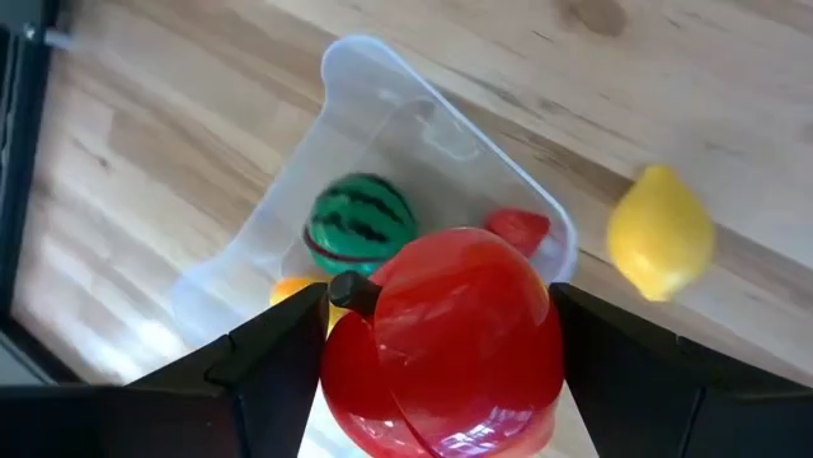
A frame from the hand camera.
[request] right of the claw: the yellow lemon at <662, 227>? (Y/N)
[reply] Y.
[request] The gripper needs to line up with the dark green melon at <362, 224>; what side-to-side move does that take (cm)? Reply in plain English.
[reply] Compared with the fingertips, the dark green melon at <362, 224> sits off to the side by 3.5 centimetres left.
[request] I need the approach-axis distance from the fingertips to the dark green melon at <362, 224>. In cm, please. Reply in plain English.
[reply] The along-axis distance from the fingertips to the dark green melon at <362, 224> works out to 10.9 centimetres.
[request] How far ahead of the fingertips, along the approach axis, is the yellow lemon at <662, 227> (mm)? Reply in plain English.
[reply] The fingertips would draw even with the yellow lemon at <662, 227> after a forward move of 72 millimetres.
